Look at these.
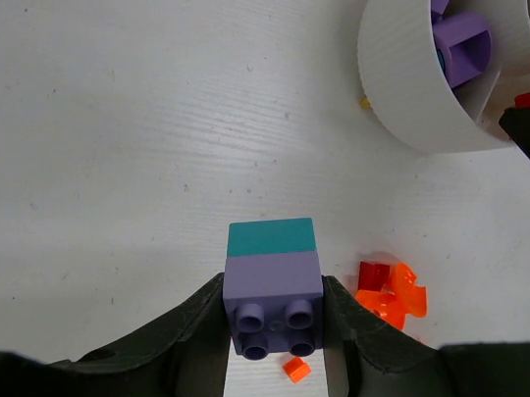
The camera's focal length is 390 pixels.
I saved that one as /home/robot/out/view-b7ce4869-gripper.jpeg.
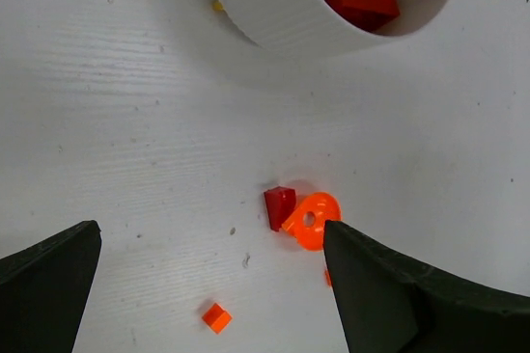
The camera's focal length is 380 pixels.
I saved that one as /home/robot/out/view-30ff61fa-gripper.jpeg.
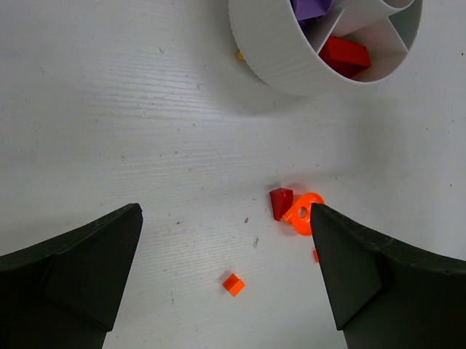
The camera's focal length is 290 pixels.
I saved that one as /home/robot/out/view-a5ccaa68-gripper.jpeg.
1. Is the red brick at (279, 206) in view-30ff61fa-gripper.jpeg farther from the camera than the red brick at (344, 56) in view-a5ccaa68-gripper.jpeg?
yes
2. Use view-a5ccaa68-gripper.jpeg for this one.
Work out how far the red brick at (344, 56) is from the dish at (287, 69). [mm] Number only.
48
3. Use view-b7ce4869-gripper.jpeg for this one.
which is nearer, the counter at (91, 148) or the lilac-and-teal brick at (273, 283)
lilac-and-teal brick
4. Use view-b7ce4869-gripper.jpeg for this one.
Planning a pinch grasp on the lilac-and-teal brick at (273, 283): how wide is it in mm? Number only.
32
